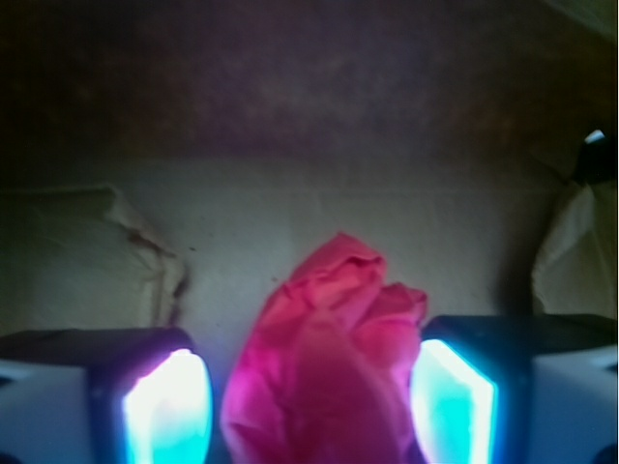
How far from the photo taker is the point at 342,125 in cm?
9.6

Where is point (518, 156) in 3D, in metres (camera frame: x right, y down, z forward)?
(0.086, -0.031, 0.118)

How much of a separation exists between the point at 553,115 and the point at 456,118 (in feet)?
0.121

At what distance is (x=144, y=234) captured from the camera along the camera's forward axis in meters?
0.083

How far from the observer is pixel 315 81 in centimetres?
8.4

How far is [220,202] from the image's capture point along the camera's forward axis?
9.5 centimetres

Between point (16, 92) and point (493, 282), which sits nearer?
point (16, 92)

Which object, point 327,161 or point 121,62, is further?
point 327,161

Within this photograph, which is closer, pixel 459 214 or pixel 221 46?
pixel 221 46

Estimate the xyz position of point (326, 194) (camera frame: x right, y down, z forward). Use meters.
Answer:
(0.010, -0.013, 0.103)

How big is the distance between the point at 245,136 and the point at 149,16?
0.038 meters

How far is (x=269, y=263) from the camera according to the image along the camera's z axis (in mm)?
92

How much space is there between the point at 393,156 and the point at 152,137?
7.6cm

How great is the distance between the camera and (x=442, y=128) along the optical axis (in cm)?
10.4

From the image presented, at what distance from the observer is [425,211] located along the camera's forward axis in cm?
10.9

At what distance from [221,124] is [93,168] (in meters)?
0.039

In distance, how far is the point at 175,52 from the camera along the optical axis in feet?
0.233

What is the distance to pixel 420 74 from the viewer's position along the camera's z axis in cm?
8.6

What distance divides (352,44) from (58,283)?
0.094 metres

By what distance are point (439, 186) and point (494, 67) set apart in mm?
41

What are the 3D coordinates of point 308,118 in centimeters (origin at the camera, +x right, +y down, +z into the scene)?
(0.4, -3.4, 9.3)
